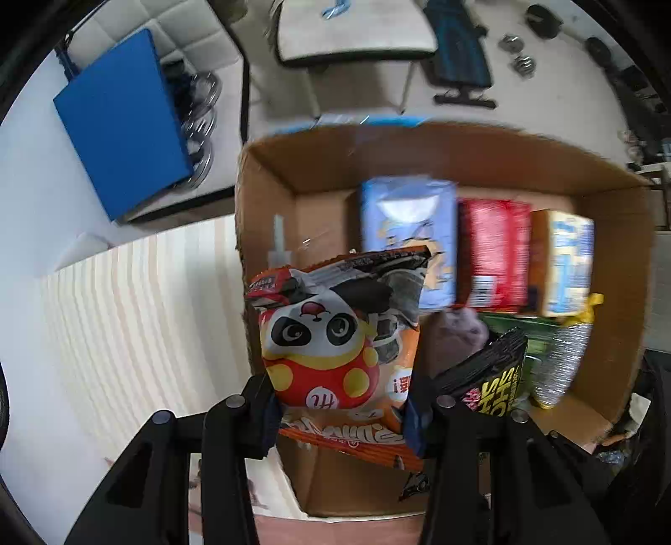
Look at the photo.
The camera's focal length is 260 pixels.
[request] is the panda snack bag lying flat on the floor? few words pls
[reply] No, the gripper has it.
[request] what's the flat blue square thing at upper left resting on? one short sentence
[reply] It's resting on the white padded chair.
[request] Is the cardboard box at (269, 176) nearer than 7 cm to the camera or not? Write 1 for yes and 0 for no.
[reply] 0
[request] Guess how far the bench at (139, 319) is from the lens. Report lengths in cm. A rough figure will do.
[reply] 25 cm
[request] Guess how far the orange-and-red snack bag at (340, 348) is from the lens. Report lengths in cm. A rough figure will do.
[reply] 8 cm
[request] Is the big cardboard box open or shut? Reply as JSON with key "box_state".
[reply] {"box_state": "open"}
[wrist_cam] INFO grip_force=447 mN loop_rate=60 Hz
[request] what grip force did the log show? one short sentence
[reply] The log showed a grip force of 447 mN.
